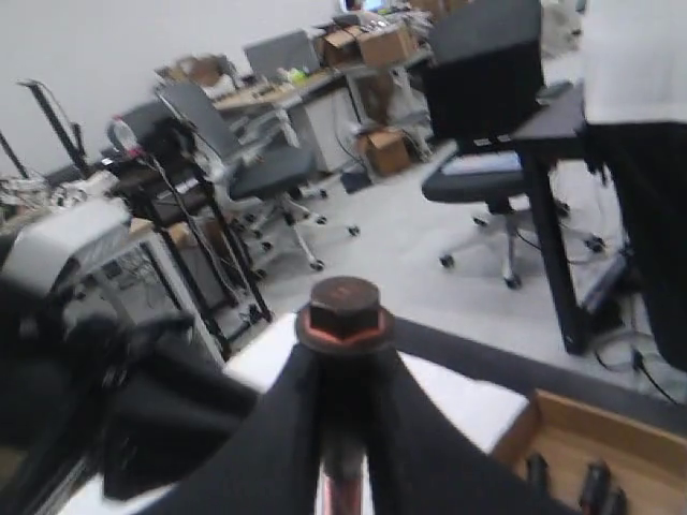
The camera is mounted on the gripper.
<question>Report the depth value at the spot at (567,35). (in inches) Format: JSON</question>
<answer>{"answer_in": 136.0}</answer>
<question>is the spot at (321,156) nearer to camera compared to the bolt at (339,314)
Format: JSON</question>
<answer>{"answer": false}</answer>
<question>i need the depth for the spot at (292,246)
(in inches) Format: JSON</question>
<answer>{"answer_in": 116.8}</answer>
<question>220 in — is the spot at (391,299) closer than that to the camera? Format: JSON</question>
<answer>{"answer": true}</answer>
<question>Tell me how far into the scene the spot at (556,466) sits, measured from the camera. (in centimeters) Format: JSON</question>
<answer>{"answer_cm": 54.5}</answer>
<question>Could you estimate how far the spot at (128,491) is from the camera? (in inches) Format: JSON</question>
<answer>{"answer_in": 10.0}</answer>
